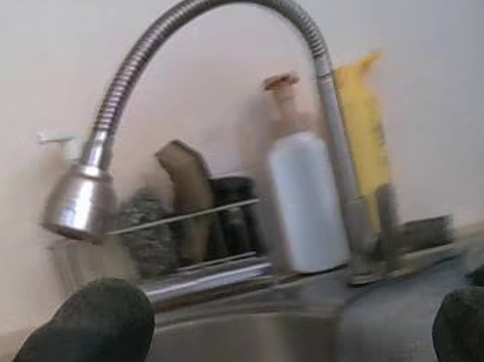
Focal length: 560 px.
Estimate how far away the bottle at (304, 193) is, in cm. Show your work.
Physical span: about 19.1 cm
Opposite edges: (280, 76), (320, 271)
Apparent span = sqrt((320 - 280)^2 + (271 - 76)^2) = 199 px
Depth = focal length * physical span / apparent span = 560 * 19.1 / 199 = 53.7 cm
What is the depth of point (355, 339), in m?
0.402
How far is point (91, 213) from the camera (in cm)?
33.5
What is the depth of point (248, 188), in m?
0.558
